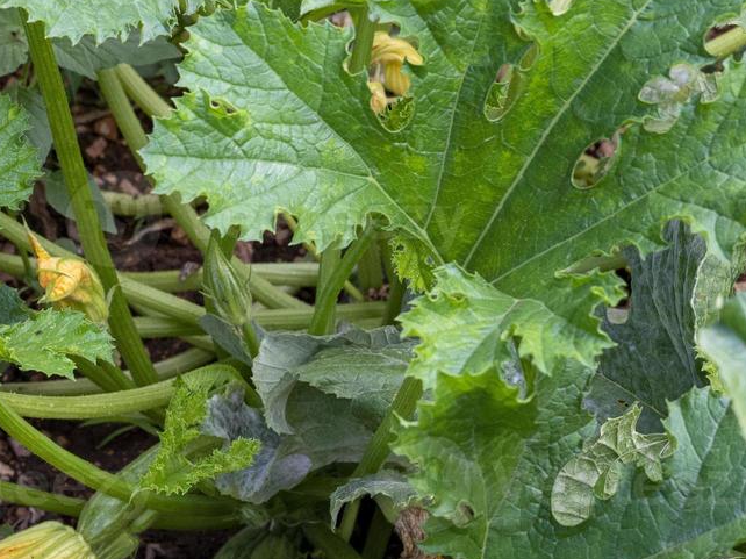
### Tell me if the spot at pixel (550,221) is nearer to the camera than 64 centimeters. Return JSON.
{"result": false}

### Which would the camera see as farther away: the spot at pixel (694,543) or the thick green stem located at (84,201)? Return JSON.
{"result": "thick green stem located at (84,201)"}

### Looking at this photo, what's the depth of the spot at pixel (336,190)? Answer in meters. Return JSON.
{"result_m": 1.064}

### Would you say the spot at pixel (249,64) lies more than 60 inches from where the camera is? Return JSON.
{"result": false}

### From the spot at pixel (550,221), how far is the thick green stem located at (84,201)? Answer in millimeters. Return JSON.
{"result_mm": 320}

